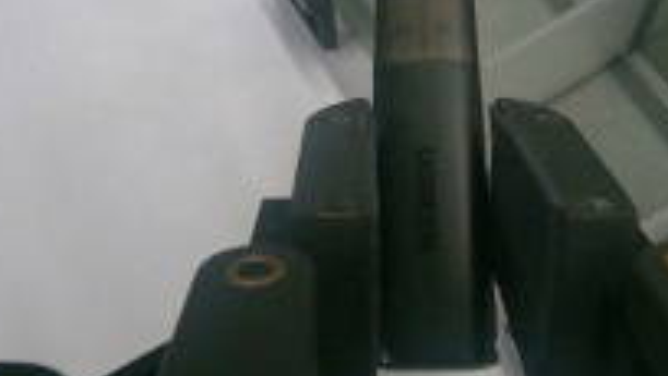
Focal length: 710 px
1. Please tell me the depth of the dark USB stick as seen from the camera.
The dark USB stick sits about 9.6cm away.
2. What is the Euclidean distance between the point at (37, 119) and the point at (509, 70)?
I get 13.9cm.
